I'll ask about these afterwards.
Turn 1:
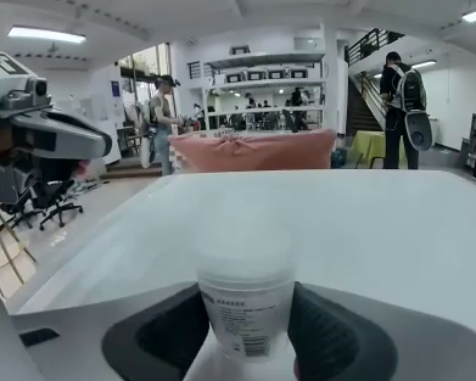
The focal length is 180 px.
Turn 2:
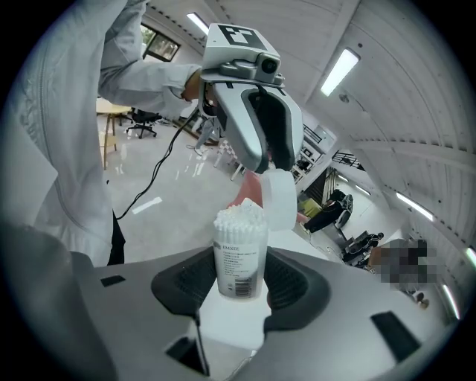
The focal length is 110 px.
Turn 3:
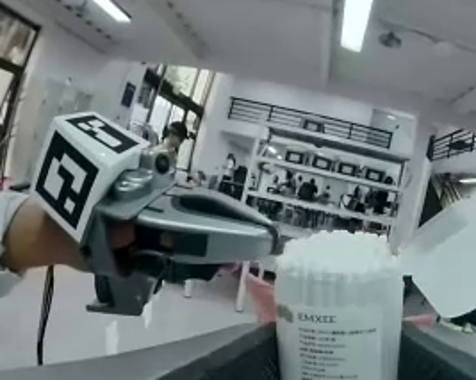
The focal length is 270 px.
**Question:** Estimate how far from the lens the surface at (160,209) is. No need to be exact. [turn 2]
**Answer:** 1.3 meters

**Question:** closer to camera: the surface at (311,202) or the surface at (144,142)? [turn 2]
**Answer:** The surface at (144,142)

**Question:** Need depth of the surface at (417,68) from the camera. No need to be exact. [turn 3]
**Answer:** 2.7 meters

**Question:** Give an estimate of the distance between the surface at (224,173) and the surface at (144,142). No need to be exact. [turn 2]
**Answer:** 2.1 meters

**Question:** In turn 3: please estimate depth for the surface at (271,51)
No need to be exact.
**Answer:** 3.8 meters

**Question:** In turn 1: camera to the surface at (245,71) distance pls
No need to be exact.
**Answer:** 2.8 meters

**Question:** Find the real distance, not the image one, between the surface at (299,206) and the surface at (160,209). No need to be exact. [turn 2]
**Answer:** 3.8 meters

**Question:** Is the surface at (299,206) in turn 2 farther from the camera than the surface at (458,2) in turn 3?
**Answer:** Yes

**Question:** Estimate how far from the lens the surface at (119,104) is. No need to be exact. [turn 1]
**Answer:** 5.2 meters

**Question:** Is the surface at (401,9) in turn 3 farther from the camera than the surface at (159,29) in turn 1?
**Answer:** No

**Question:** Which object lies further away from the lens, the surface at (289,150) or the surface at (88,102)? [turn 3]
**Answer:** The surface at (88,102)

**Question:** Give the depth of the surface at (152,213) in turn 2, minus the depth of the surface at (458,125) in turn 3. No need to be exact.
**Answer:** -2.0 meters

